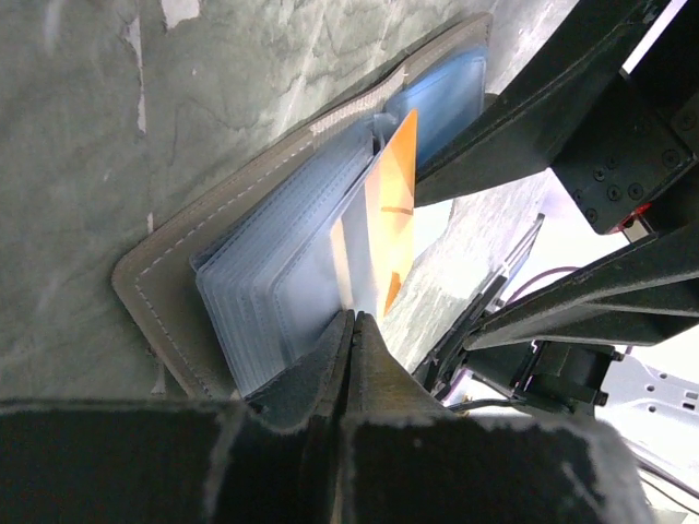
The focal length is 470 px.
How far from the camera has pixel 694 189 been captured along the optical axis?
161mm

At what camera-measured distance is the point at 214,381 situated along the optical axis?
12.2 cm

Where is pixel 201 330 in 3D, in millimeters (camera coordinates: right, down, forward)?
(-34, 16, 112)

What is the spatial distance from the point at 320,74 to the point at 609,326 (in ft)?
0.424

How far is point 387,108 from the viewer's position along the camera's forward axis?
0.140 meters

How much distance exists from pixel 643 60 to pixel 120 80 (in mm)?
170

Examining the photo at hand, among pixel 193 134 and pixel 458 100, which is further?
pixel 458 100

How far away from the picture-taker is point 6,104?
65 millimetres

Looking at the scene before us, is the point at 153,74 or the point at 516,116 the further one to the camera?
the point at 516,116

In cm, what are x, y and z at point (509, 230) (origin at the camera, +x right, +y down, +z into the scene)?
(16.8, -3.3, 48.5)

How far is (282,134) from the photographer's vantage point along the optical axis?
115mm

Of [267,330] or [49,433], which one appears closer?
[49,433]

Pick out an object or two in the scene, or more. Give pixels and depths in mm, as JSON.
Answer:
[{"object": "card holder", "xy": [157, 268], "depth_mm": 95}]

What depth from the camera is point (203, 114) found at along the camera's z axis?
0.093 meters

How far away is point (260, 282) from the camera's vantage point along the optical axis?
3.99 inches

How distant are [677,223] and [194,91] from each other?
17.1 centimetres

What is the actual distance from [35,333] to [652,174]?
184 mm

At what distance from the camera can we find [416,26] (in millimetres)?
144
